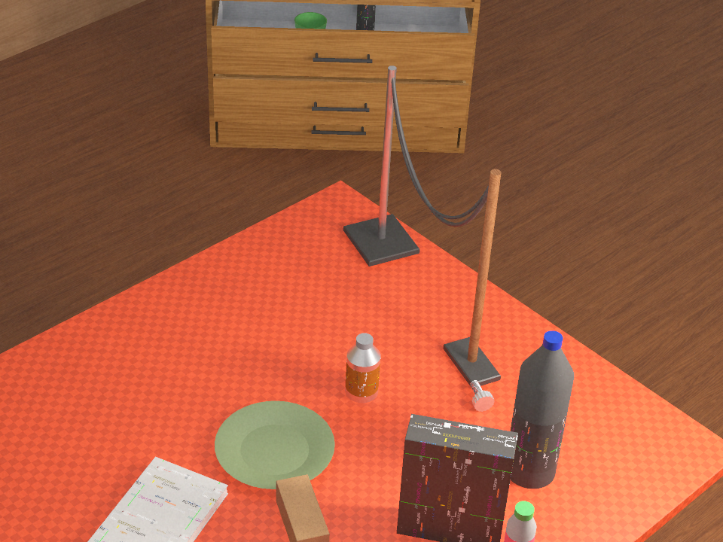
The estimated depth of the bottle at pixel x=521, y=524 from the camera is 7.1ft.
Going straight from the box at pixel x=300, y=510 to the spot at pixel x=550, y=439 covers 1.4ft.
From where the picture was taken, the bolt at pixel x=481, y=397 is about 8.2ft away.
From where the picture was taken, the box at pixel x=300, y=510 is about 7.4ft away.
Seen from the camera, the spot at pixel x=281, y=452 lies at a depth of 7.9ft.
